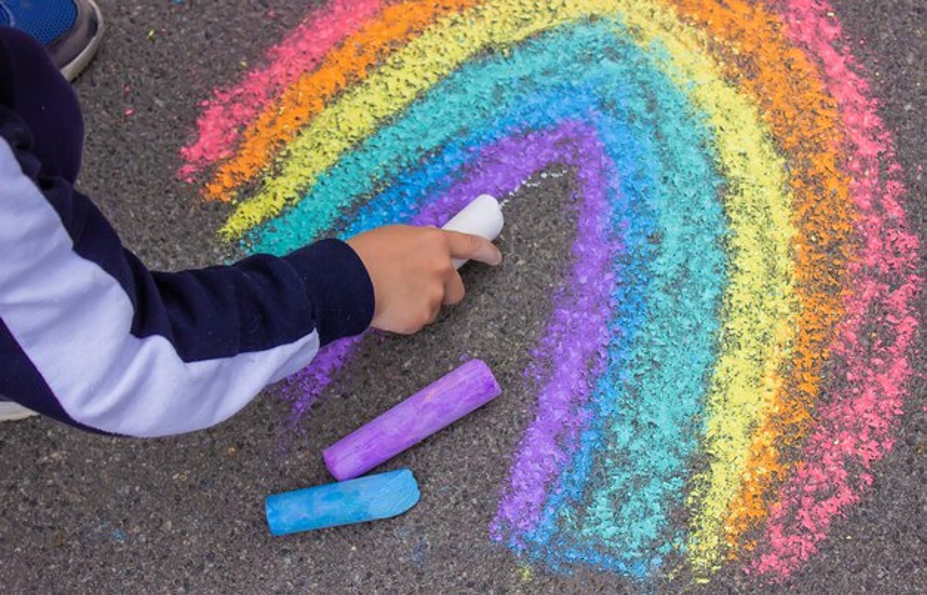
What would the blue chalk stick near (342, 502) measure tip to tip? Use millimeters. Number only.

80

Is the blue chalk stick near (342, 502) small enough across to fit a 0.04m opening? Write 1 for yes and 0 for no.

1

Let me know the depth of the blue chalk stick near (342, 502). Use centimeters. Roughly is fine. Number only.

75

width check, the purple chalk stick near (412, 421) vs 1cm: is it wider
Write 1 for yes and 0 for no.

1

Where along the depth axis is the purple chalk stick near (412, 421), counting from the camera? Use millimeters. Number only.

755

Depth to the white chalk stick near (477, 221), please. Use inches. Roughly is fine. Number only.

30

